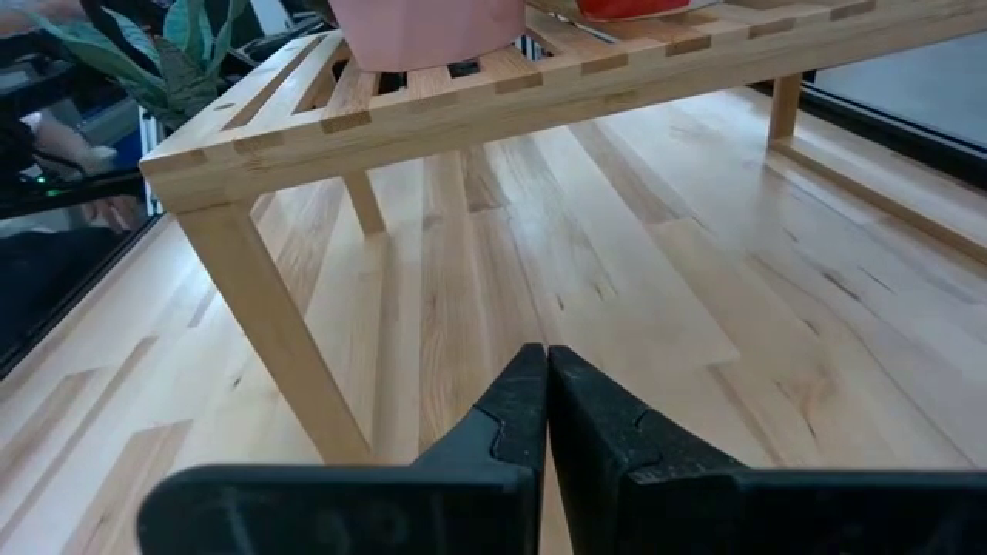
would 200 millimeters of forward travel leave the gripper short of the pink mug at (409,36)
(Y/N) N.
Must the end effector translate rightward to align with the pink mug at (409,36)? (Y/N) N.
